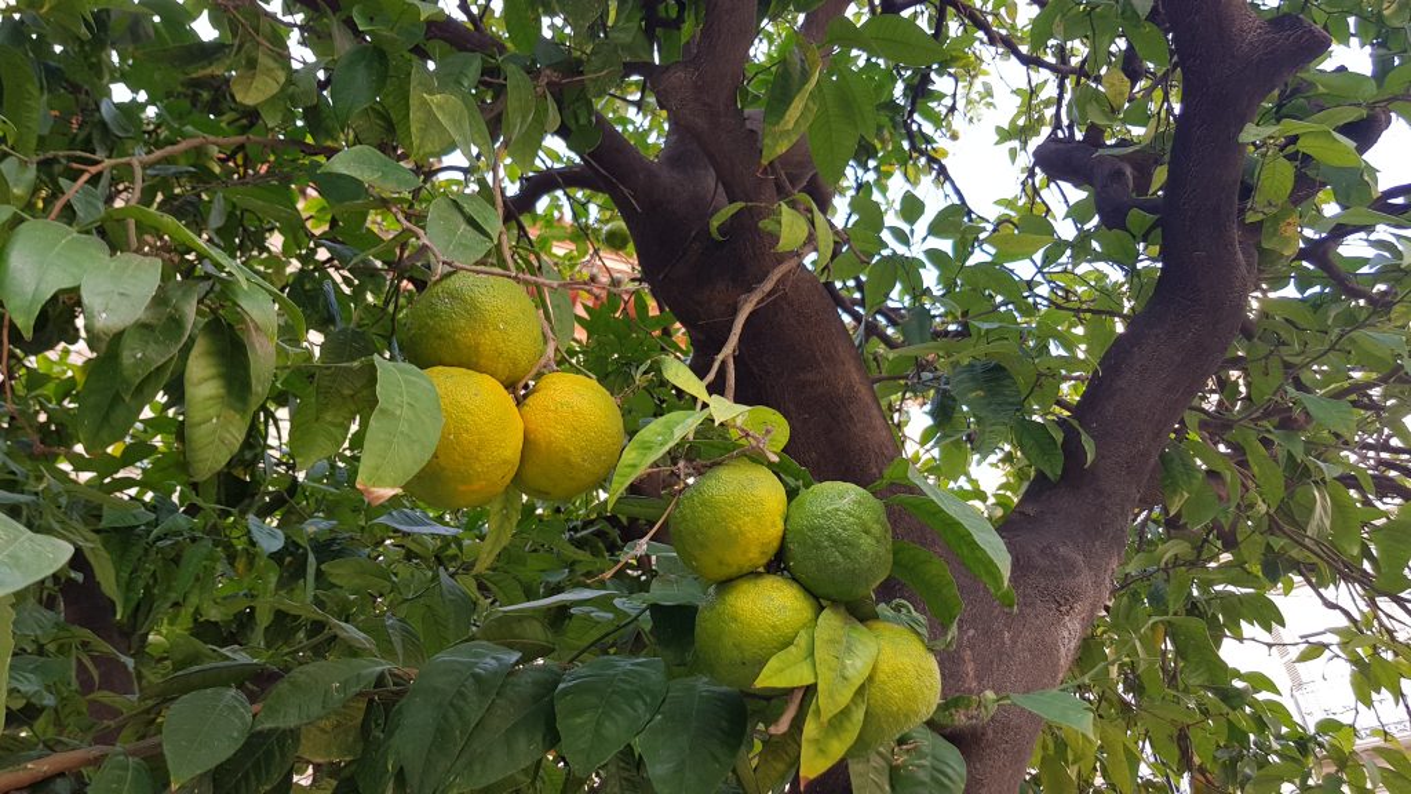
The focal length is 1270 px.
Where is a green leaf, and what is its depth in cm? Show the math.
Location: (217, 399)
Edges: (208, 476), (222, 320)
Apparent size = √((222 − 208)² + (476 − 320)²) = 157 px
Actual size ≈ 8.1 cm
Distance = focal length × actual size / apparent size = 1270 × 8.1 / 157 = 65.5 cm
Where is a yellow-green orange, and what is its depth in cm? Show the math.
Location: (474, 327)
Edges: (403, 319), (542, 335)
Apparent size = √((542 − 403)² + (335 − 319)²) = 140 px
Actual size ≈ 7.6 cm
Distance = focal length × actual size / apparent size = 1270 × 7.6 / 140 = 68.9 cm
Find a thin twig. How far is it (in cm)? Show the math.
Location: (179, 150)
Edges: (55, 204), (335, 148)
Apparent size = √((335 − 55)² + (204 − 148)²) = 286 px
Actual size ≈ 16.7 cm
Distance = focal length × actual size / apparent size = 1270 × 16.7 / 286 = 74.2 cm
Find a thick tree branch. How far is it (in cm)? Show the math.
Location: (1101, 177)
Edges: (1039, 146), (1160, 207)
Apparent size = √((1160 − 1039)² + (207 − 146)²) = 136 px
Actual size ≈ 16.4 cm
Distance = focal length × actual size / apparent size = 1270 × 16.4 / 136 = 153.1 cm
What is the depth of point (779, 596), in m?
0.662
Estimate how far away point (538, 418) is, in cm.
68.5
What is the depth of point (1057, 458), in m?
1.172
